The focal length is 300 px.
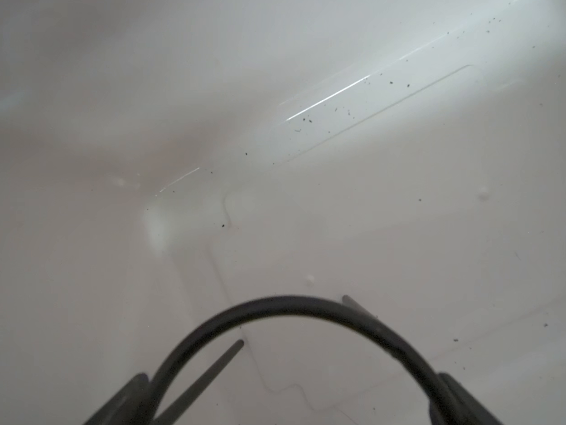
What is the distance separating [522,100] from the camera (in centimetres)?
17.2

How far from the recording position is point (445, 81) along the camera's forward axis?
0.579ft

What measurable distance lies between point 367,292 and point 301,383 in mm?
63

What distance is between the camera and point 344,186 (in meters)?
0.181

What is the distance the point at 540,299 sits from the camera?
0.169 metres

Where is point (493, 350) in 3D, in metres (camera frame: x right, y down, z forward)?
(0.120, 0.074, 0.171)

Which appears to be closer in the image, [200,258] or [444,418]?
[444,418]

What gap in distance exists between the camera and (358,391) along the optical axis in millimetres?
175

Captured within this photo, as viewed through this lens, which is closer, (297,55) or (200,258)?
(297,55)

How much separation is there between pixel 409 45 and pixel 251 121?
0.102 m

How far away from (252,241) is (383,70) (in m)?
0.124

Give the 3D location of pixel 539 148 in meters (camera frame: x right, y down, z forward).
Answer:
(0.145, -0.034, 0.170)

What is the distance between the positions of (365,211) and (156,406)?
13.5 cm

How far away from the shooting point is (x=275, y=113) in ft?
0.610

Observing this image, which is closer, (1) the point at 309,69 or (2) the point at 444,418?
(2) the point at 444,418

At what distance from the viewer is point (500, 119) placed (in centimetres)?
17.2

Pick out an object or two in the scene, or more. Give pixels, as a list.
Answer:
- black wire ring stand [289,304]

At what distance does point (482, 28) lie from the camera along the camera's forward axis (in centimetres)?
17.5
